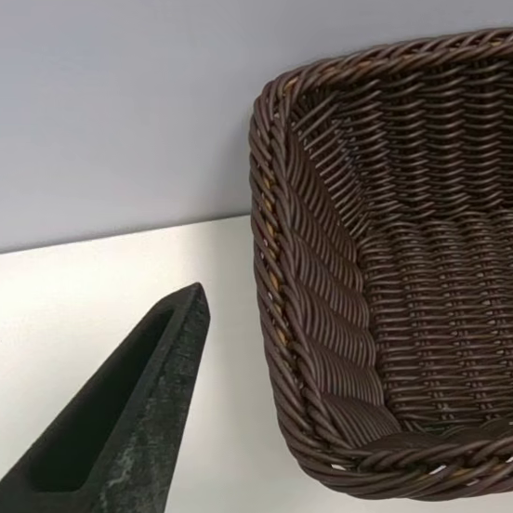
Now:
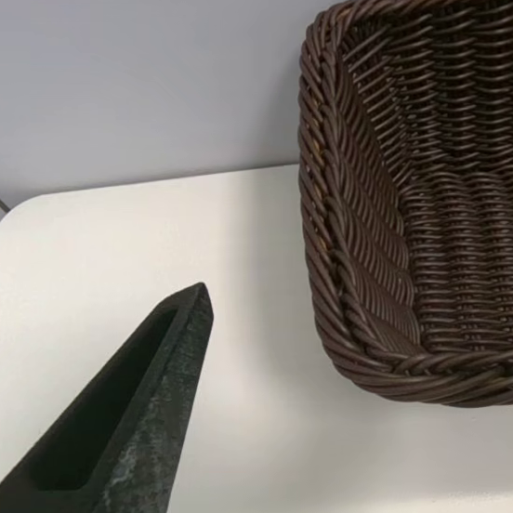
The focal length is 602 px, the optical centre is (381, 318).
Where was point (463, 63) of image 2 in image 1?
[413, 123]
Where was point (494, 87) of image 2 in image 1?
[446, 143]
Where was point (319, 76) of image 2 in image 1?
[268, 153]
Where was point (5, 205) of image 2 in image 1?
out of view
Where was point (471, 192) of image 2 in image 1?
[428, 243]
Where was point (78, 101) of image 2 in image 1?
[22, 168]
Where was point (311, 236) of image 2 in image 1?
[270, 329]
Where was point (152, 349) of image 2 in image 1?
on the gripper
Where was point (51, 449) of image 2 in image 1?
on the gripper
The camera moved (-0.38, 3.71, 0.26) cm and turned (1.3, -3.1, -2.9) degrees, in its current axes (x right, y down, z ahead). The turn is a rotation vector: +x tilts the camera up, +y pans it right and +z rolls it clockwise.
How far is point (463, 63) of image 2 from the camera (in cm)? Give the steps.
Match in image 1: (413, 123)
Lens distortion: small
Corrected for the turn = (413, 123) rotated by (-1.3, 3.1, 2.9) degrees = (455, 140)
Shift in y = 140 - 63 = 77 px
Pixels from centre = 140 - 318 = -178 px
Depth = (focal length · move down - pixels from centre · move ahead) / shift = (602 · 3.71 - (-178) · 0.26) / 77 = (2233.42 - (-46.28)) / 77 = 2279.7 / 77 = 29.6 cm
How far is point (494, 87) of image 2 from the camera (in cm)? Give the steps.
Match in image 1: (446, 143)
Lens distortion: small
Corrected for the turn = (446, 143) rotated by (-1.3, 3.1, 2.9) degrees = (487, 161)
Shift in y = 161 - 87 = 74 px
Pixels from centre = 161 - 318 = -157 px
Depth = (focal length · move down - pixels from centre · move ahead) / shift = (602 · 3.71 - (-157) · 0.26) / 74 = (2233.42 - (-40.82)) / 74 = 2274.24 / 74 = 30.7 cm
